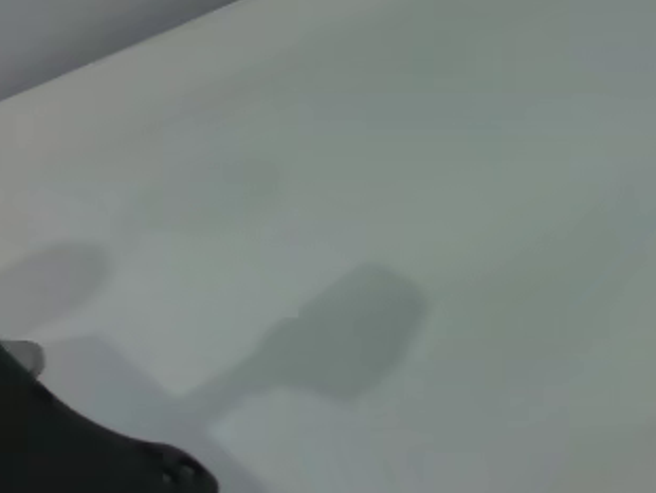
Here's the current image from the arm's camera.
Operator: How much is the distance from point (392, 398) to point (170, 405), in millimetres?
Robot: around 86 mm
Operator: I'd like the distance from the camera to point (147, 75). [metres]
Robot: around 0.733 m
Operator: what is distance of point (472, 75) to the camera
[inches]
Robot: around 24.3 in
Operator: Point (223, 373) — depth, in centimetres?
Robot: around 47.6 cm
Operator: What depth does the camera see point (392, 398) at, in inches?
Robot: around 17.1 in
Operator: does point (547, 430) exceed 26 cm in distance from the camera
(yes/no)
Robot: yes
